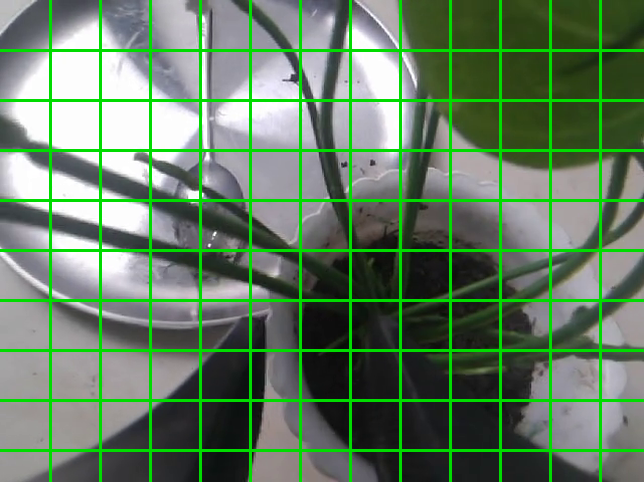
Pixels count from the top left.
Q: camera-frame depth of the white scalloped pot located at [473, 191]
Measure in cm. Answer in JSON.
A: {"estimate_cm": 19.6}
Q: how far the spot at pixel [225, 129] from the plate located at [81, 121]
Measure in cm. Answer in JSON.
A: {"estimate_cm": 8.2}
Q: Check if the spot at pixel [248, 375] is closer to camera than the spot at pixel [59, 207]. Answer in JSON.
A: {"estimate": true}
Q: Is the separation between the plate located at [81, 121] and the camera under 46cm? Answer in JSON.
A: {"estimate": true}
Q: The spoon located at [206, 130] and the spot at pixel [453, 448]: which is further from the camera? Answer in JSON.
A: {"estimate": "spoon located at [206, 130]"}
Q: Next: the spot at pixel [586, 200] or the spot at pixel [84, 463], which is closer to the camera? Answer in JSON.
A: {"estimate": "spot at pixel [84, 463]"}
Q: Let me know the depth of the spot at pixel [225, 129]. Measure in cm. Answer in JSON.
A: {"estimate_cm": 30.0}
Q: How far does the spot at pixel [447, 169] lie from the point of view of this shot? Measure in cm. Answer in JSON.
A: {"estimate_cm": 30.3}
